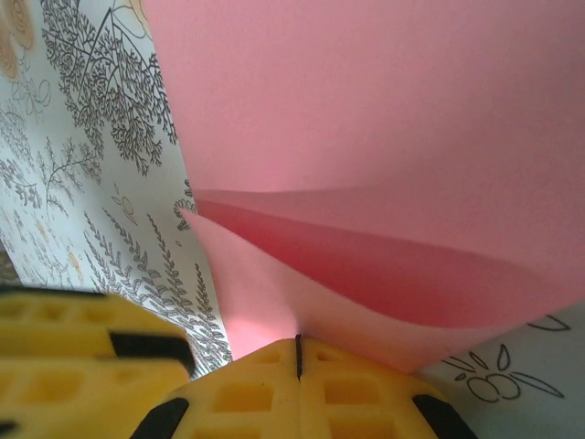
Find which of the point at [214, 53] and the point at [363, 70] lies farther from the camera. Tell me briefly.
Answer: It would be the point at [214, 53].
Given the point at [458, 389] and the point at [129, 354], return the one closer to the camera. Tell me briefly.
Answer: The point at [458, 389], by the look of it.
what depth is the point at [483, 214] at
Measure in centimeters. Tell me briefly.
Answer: Somewhere near 5.2cm.
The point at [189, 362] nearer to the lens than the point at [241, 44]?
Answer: no
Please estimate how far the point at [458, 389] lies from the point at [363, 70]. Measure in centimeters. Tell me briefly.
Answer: I get 5.9cm.
